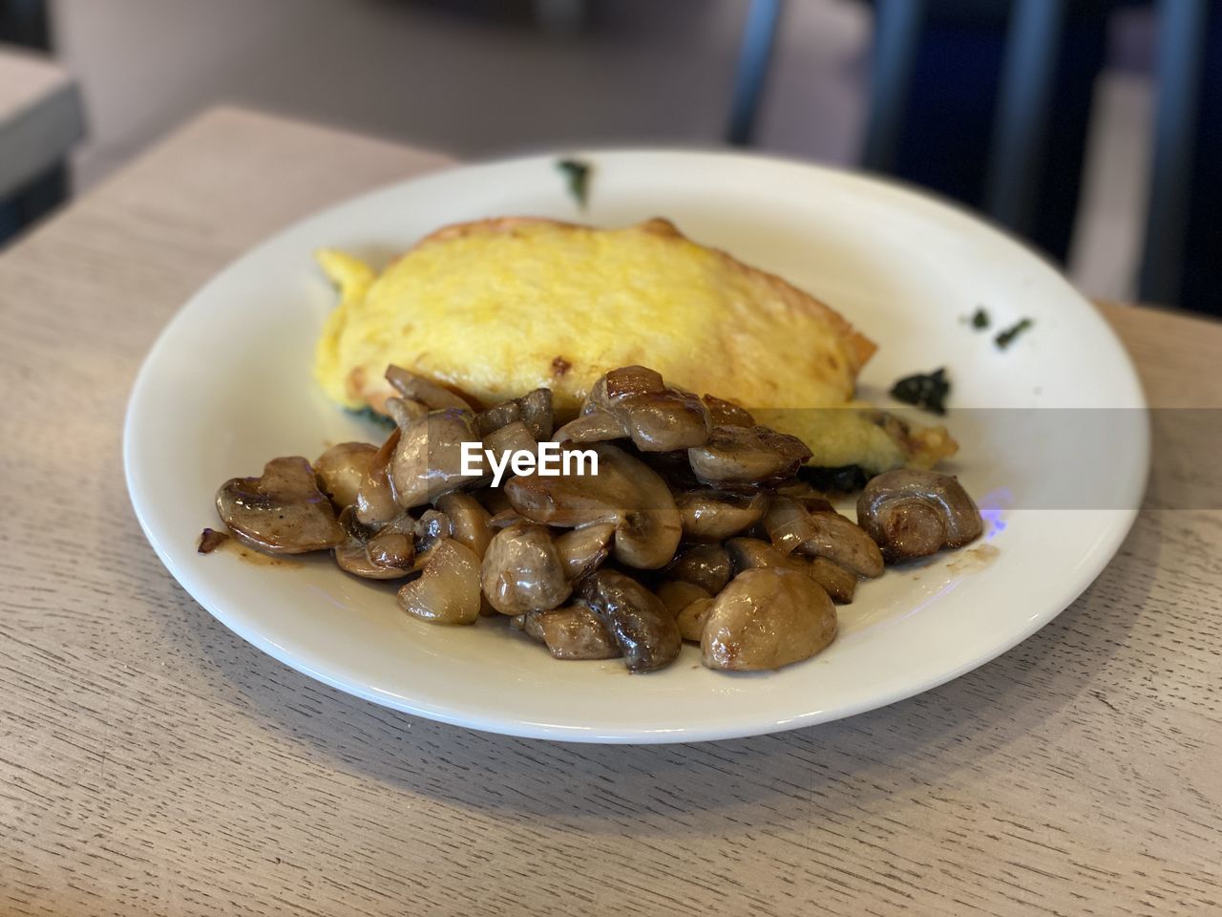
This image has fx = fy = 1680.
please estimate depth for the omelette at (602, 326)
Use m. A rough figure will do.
0.46m or so.
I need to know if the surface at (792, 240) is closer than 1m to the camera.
Yes
